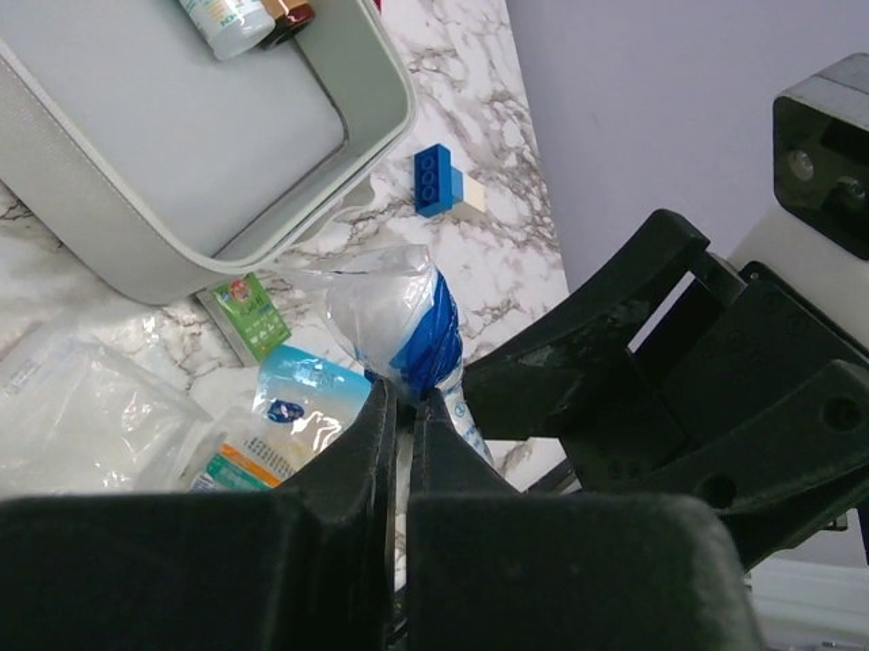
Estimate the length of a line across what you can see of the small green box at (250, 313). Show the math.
Real size ≈ 3.7 cm
Endpoints: (223, 332), (270, 300)
Apparent size = √((270 − 223)² + (332 − 300)²) = 57 px
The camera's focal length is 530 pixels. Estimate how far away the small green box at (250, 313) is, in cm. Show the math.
Distance from the camera = focal length × real size / apparent size = 530 × 3.7 / 57 = 34.4 cm
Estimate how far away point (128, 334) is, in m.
0.30
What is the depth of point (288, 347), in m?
0.37
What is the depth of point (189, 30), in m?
0.35
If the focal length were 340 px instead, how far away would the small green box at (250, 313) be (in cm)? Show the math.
Distance from the camera = focal length × real size / apparent size = 340 × 3.7 / 57 = 22.1 cm
